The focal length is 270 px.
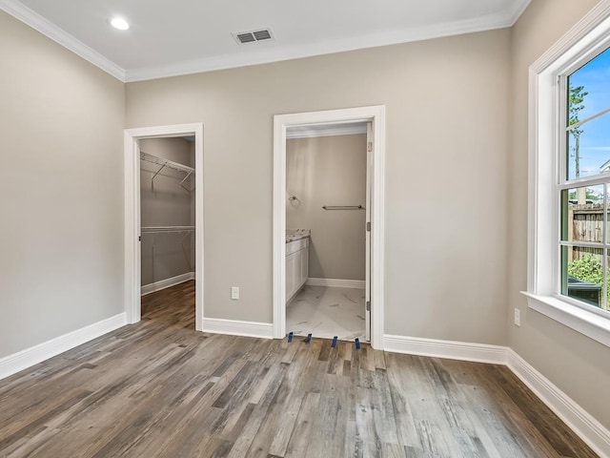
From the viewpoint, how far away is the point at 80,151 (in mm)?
2479

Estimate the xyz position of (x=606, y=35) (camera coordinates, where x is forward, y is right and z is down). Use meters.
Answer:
(1.38, 1.55, -0.99)

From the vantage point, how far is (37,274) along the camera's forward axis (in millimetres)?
2152

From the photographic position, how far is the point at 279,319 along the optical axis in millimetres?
2561

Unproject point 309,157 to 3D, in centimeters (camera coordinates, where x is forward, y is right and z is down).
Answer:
(475, 8, -125)

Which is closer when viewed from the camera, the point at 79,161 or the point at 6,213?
the point at 6,213

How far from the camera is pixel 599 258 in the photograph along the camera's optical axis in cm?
146

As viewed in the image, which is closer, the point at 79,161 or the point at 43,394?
the point at 43,394

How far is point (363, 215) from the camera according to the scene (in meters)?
4.58

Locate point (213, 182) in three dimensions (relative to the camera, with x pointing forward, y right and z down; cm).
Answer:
(269, -91, -46)

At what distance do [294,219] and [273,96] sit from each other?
2.54m

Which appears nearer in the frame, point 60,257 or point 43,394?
point 43,394

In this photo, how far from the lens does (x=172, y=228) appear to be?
15.2 feet

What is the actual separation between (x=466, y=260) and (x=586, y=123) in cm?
111

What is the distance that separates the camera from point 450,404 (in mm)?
1656

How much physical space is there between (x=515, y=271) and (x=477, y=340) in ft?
2.05

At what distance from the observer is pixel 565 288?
67.6 inches

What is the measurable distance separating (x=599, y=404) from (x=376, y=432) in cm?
109

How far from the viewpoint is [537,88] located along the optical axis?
1.79m

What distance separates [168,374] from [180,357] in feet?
0.83

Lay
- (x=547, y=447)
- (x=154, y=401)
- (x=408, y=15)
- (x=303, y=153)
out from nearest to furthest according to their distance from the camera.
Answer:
(x=547, y=447) < (x=154, y=401) < (x=408, y=15) < (x=303, y=153)

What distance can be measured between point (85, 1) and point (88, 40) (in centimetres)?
54

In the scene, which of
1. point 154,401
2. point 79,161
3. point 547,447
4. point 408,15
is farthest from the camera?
point 79,161
